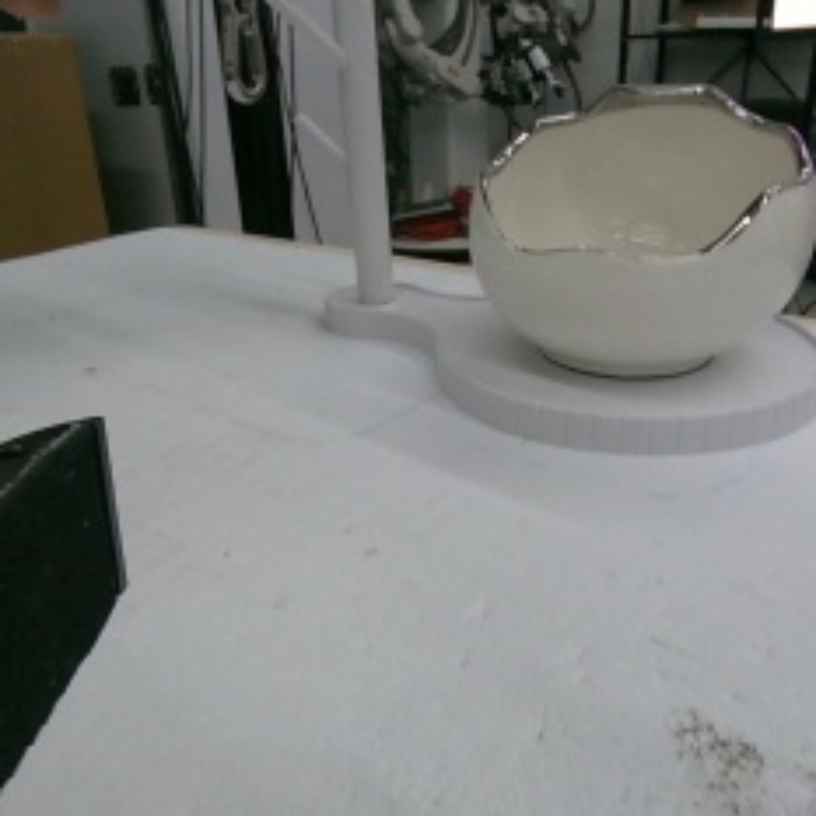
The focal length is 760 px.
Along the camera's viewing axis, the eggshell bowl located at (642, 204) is 13.6 inches out.
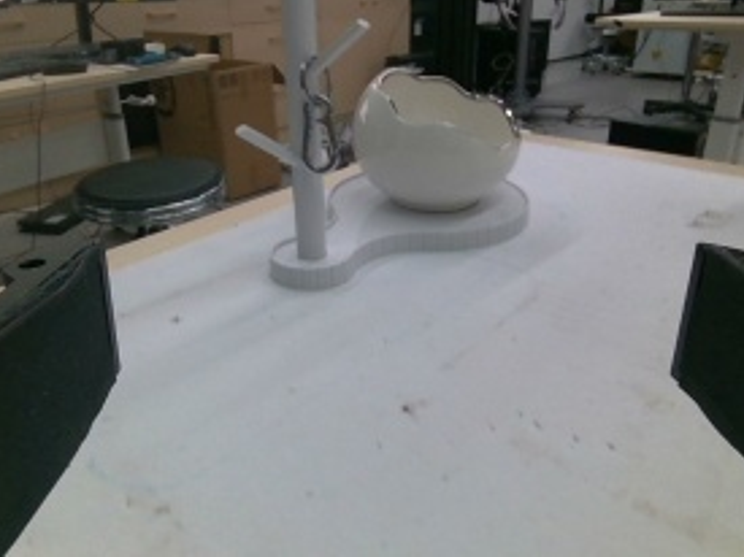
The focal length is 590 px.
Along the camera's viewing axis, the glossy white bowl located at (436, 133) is 16.6 inches out.
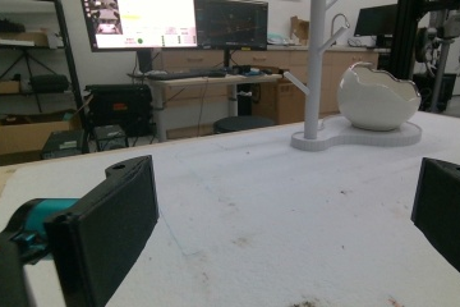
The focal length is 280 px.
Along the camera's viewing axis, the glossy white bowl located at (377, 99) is 16.7 inches out.
